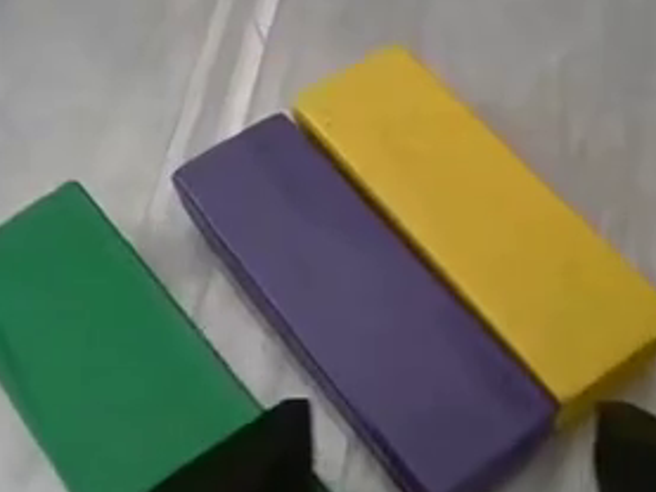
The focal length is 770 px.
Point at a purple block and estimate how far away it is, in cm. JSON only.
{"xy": [446, 408], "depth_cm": 11.9}
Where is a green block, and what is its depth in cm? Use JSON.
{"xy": [126, 393], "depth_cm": 12.0}
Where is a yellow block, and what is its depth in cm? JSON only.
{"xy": [562, 299], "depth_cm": 12.5}
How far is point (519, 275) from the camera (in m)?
0.127
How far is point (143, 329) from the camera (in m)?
0.125
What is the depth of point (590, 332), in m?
0.122
